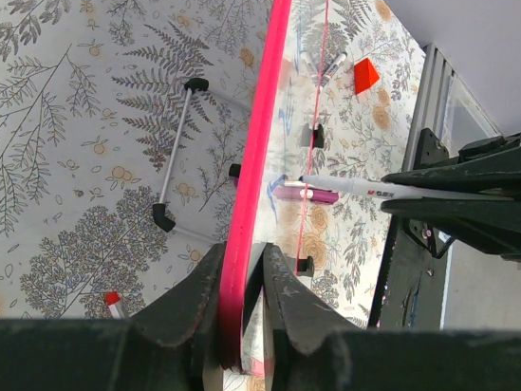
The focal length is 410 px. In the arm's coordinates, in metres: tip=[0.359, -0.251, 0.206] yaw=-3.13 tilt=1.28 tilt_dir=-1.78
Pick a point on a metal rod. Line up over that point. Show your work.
Metal rod: at (189, 93)
Spot straight below the gripper: (93, 298)
Gap right in the image ≈ 0.064 m
Gap up in the image ≈ 0.197 m
Image right, in the arm's axes = (cos(yaw), sin(yaw)) = (cos(-3.13), sin(-3.13)) = (-1.000, -0.012)
Image up, in the arm's axes = (-sin(yaw), cos(yaw)) = (0.012, -1.000)
Move = gap right · image right + gap up · image up = 0.064 · (-1.000, -0.012) + 0.197 · (0.012, -1.000) = (-0.062, -0.198) m
New position = tip + move = (0.359, -0.251) + (-0.062, -0.198) = (0.297, -0.449) m
Distance to move = √((-0.062)² + (-0.198)²) = 0.207 m
Lined up before the move (within 0.02 m)? 0.207 ≥ 0.02, so no
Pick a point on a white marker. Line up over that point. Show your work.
White marker: at (384, 191)
Spot straight below the gripper: (93, 298)
Gap right in the image ≈ 0.106 m
Gap up in the image ≈ 0.051 m
Image right, in the arm's axes = (cos(yaw), sin(yaw)) = (cos(-3.13), sin(-3.13)) = (-1.000, -0.012)
Image up, in the arm's axes = (-sin(yaw), cos(yaw)) = (0.012, -1.000)
Move = gap right · image right + gap up · image up = 0.106 · (-1.000, -0.012) + 0.051 · (0.012, -1.000) = (-0.105, -0.052) m
New position = tip + move = (0.359, -0.251) + (-0.105, -0.052) = (0.254, -0.303) m
Distance to move = √((-0.105)² + (-0.052)²) = 0.117 m
Lined up before the move (within 0.02 m)? 0.117 ≥ 0.02, so no
